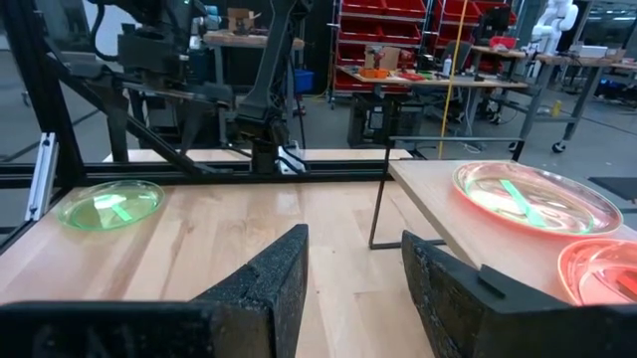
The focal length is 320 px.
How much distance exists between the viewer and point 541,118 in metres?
3.208

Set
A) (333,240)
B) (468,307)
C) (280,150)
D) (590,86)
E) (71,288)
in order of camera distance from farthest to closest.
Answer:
(590,86) > (280,150) > (333,240) > (71,288) > (468,307)

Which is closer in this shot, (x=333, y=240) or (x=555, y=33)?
(x=333, y=240)

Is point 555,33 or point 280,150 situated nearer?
point 280,150

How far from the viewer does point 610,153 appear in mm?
3410

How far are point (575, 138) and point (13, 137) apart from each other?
18.765ft

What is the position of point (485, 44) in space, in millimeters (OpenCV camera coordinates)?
(1828, -1496, 3496)

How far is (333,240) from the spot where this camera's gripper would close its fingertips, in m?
0.394

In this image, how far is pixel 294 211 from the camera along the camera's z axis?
1.843 feet

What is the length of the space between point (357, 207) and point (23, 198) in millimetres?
577

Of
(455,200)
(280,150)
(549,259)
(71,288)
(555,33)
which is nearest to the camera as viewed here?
(549,259)

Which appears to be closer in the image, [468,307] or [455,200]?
[468,307]

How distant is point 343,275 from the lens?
0.428 m

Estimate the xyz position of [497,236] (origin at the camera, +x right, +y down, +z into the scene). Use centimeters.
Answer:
(15.8, 5.1, 28.3)

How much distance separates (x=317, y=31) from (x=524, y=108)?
2.335 meters

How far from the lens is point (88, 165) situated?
0.612 m

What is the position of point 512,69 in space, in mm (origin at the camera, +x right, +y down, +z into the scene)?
(1992, -1145, 3276)

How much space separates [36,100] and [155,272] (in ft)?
1.169

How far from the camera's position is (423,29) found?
11.624 ft

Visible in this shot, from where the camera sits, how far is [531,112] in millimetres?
3150

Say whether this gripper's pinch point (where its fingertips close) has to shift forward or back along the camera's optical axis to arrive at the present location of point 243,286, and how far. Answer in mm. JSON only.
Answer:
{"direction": "back", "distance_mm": 45}

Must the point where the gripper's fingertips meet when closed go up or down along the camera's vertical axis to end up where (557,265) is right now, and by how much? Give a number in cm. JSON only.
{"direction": "down", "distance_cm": 4.9}

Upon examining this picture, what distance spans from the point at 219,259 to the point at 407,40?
3623 millimetres

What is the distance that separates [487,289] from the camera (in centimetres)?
6.2

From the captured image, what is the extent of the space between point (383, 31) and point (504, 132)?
174.2cm

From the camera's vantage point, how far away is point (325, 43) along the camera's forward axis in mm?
3595

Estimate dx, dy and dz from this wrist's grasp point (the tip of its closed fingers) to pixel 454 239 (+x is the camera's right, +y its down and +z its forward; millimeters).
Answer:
(107, 34, 170)
